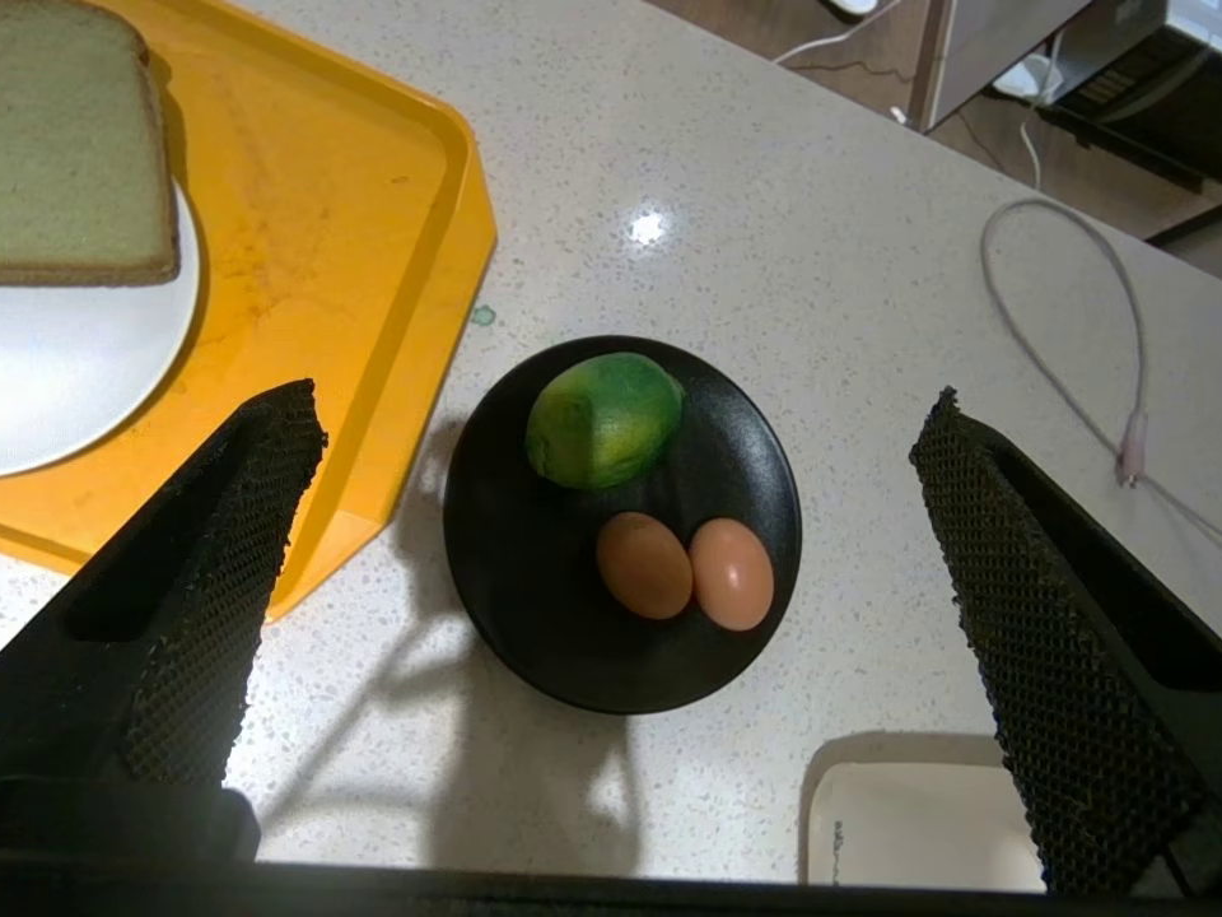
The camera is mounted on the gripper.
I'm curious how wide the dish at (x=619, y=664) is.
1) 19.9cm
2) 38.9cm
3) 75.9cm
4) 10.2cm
1

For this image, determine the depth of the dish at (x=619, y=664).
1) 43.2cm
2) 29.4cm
1

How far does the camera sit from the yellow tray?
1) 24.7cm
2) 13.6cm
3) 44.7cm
3

